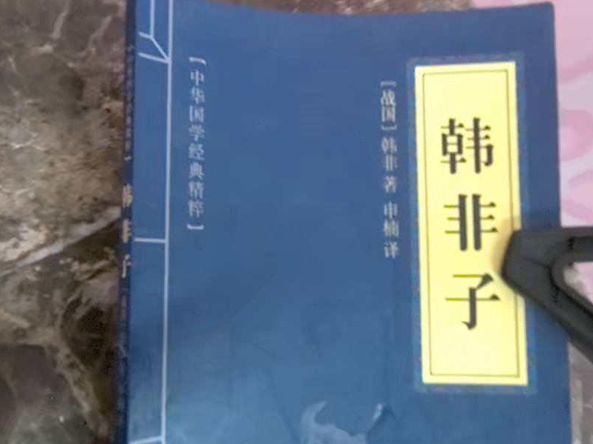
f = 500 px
[request] What horizontal direction, left or right, takes the blue book at (342, 373) to the yellow title label at (466, 98) in this picture?
[reply] right
[request] Do you think the yellow title label at (466, 98) is too wide for the gripper fingers if they open to 5.3 cm? (Y/N)
[reply] N
[request] If the blue book at (342, 373) were slid to the yellow title label at (466, 98), which way would it move in the image, down or up?
[reply] up
